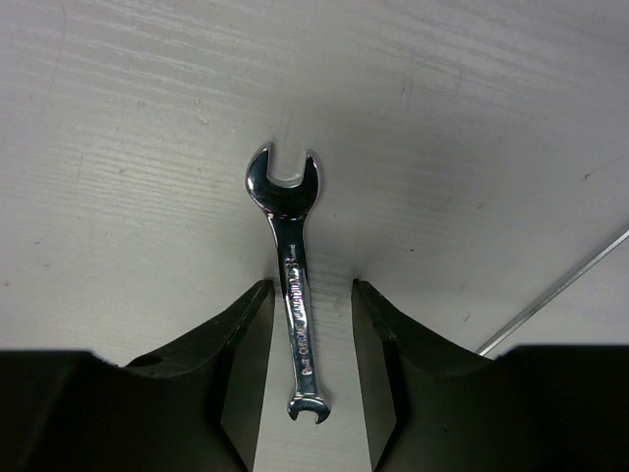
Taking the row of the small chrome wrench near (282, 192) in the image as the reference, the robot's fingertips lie below it.
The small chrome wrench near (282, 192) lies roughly 4.2 centimeters from the fingertips.
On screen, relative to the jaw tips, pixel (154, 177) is higher.
